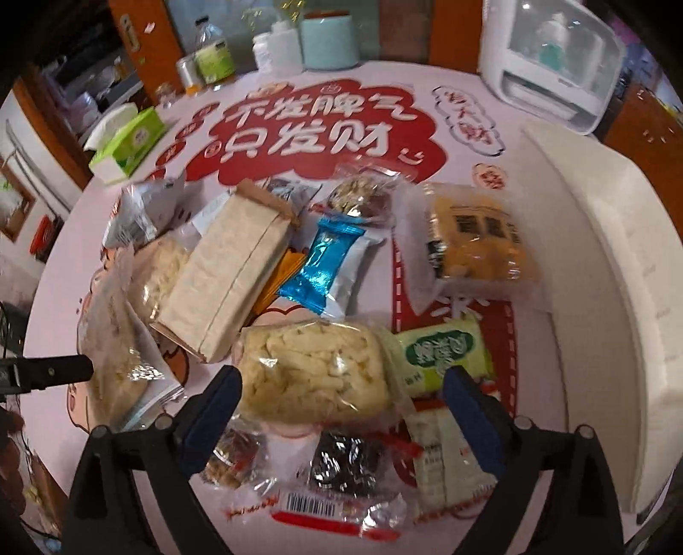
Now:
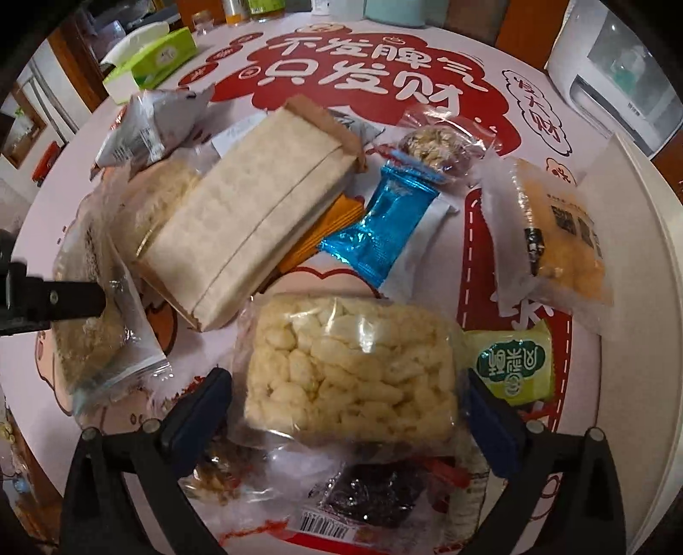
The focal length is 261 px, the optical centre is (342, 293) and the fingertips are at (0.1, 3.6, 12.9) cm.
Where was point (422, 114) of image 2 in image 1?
[351, 164]
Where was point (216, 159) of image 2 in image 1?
[197, 236]
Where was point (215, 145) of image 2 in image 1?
[195, 225]
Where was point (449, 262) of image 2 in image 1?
[379, 284]
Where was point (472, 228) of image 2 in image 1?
[400, 251]
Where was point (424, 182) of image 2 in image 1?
[353, 225]
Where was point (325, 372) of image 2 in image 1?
[289, 373]
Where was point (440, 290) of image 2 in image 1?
[372, 307]
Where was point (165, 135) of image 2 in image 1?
[155, 220]
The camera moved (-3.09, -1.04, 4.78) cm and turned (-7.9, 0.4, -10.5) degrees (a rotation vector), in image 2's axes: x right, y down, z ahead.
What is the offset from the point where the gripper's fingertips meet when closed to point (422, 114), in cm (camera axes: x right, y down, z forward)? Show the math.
Match in image 1: (351, 164)
Lens distortion: too large to triangulate
Depth by eye ≈ 17.7 cm
Right of the camera ≈ 6.9 cm
Down from the camera ≈ -15.3 cm
Offset = (right, down, depth) − fingertips = (6.9, -15.3, 17.7) − (0.1, 3.6, 12.9) = (6.8, -18.9, 4.8) cm
Between the fingers? no
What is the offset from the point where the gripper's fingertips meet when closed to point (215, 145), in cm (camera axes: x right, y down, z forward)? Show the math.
Match in image 1: (195, 225)
Lens distortion: too large to triangulate
Depth by eye ≈ 14.3 cm
Right of the camera ≈ -8.7 cm
Down from the camera ≈ -10.2 cm
Offset = (right, down, depth) − fingertips = (-8.7, -10.2, 14.3) − (0.1, 3.6, 12.9) = (-8.8, -13.8, 1.4) cm
Between the fingers? no
